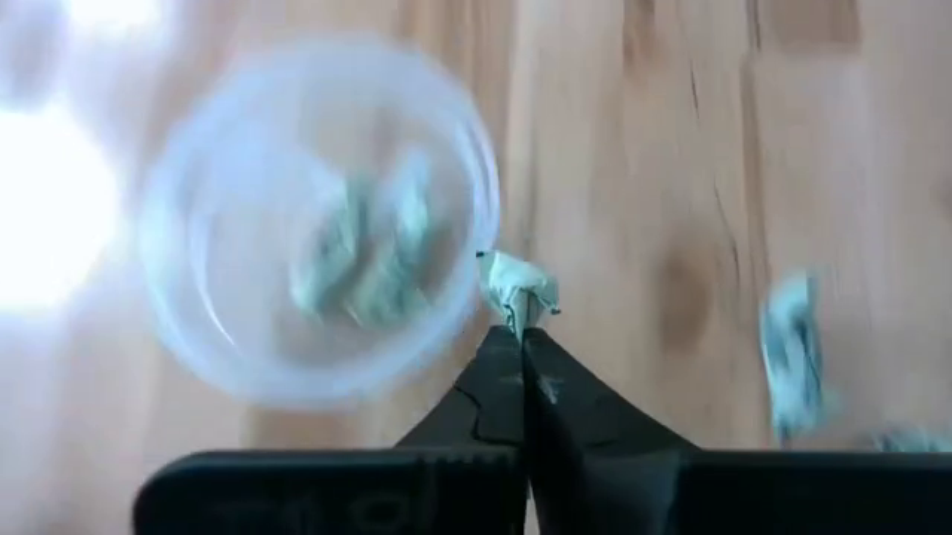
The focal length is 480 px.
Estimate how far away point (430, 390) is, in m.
0.172
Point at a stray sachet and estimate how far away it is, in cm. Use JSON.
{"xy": [792, 354], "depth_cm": 15.9}
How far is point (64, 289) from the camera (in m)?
0.201
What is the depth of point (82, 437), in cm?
18.5
